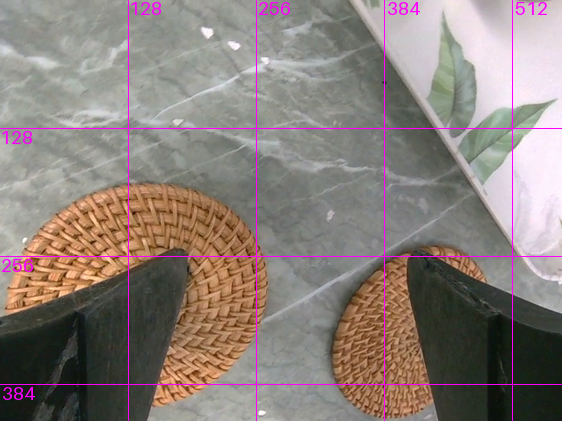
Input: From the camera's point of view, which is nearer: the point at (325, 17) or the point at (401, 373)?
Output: the point at (325, 17)
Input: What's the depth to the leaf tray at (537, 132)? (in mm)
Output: roughly 202 millimeters
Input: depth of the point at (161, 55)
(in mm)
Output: roughly 143 millimeters
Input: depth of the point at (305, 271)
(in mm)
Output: roughly 184 millimeters
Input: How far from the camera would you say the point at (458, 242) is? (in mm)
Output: roughly 211 millimeters
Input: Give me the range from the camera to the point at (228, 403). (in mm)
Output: roughly 189 millimeters
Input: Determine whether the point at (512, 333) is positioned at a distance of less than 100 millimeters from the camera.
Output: yes
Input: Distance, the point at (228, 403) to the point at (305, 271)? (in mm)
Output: roughly 76 millimeters
